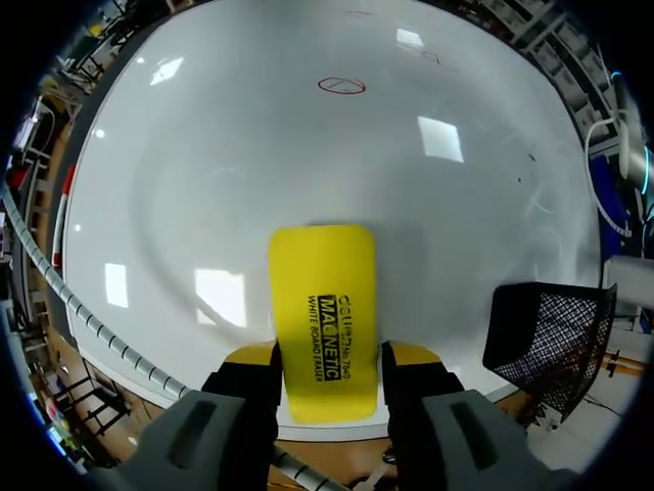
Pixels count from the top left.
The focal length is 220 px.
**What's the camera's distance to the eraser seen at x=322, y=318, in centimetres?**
Approximately 9.8 cm.

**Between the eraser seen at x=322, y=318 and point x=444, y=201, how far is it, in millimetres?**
110 mm

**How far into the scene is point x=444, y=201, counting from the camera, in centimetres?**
I'd say 13.1 cm.

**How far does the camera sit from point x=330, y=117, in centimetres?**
Roughly 12.8 cm.

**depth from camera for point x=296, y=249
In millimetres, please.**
It's about 99 mm away.

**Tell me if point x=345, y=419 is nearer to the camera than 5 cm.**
No.

